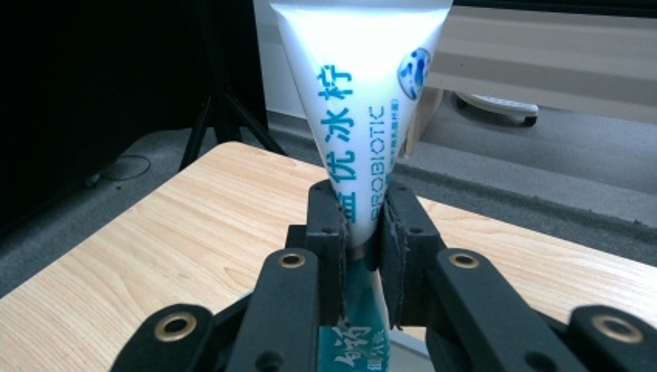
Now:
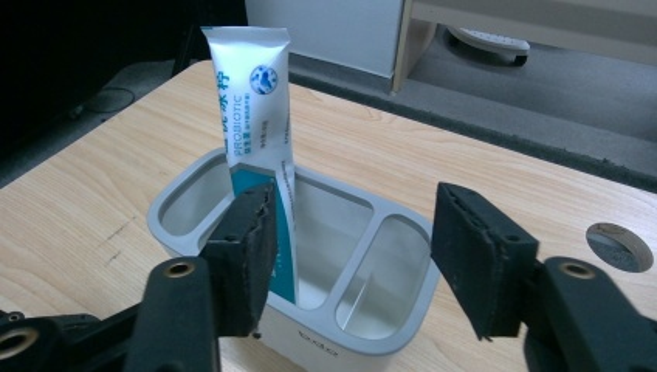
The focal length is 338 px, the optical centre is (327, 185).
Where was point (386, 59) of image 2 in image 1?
hidden
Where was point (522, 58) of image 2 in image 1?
[532, 119]
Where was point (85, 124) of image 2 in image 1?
[100, 192]
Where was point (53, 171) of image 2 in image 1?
[62, 273]
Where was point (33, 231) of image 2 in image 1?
[30, 355]
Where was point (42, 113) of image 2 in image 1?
[59, 184]
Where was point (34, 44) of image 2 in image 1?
[60, 119]
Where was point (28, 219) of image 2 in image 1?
[27, 338]
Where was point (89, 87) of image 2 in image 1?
[107, 156]
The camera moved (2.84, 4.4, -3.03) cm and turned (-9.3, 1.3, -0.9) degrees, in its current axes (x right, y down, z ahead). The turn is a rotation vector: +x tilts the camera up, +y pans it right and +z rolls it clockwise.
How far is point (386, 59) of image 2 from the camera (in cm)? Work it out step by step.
In image 1: hidden, so can't triangulate
Depth ≈ 138.3 cm
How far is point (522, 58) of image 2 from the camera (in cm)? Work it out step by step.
In image 1: (532, 119)
Lens distortion: small
With the camera's turn undone = (532, 119) rotated by (9.3, -1.3, 0.9) degrees = (532, 64)
Shift in x = 532 − 522 = 10 px
Pixels from centre = 532 − 327 = 205 px
Depth = (focal length × move right − pixels from centre × move ahead) / shift = (338 × 2.84 − 205 × (-3.03)) / 10 = (959.92 − (-621.15)) / 10 = 1581.07 / 10 = 158.1 cm
